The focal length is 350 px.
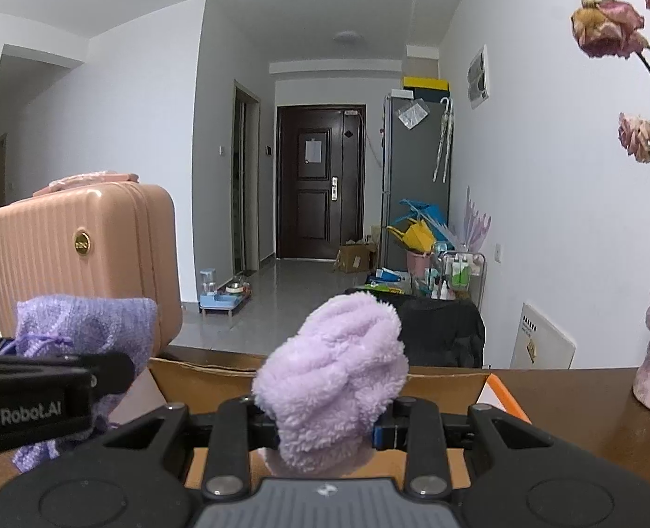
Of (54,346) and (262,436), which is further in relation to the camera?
(54,346)

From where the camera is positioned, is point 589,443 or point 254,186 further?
point 254,186

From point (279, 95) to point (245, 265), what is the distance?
2.364 meters

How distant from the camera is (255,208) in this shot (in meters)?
3.799

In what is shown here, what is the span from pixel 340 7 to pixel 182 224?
7.746 ft

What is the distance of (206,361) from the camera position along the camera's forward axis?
428 mm

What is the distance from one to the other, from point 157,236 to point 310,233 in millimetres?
4316

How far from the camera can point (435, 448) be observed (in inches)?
2.62

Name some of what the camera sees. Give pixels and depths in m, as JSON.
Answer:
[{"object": "fluffy lilac cloth", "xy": [334, 375], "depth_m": 0.095}, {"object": "open cardboard box", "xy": [444, 380], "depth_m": 0.274}]

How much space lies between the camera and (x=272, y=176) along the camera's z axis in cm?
440.9

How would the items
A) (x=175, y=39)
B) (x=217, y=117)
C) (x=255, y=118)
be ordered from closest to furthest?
(x=175, y=39), (x=217, y=117), (x=255, y=118)

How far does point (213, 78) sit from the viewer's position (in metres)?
2.582

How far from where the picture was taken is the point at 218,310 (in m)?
2.778

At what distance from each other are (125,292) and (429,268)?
84.57 inches

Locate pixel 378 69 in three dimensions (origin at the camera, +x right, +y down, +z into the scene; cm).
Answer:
(65.2, -246.0, 384.0)

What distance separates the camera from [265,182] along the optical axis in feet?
13.729

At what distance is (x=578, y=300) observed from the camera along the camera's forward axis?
2.739ft

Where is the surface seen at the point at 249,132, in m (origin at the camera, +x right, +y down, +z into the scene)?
(-0.862, -1.524, 3.735)
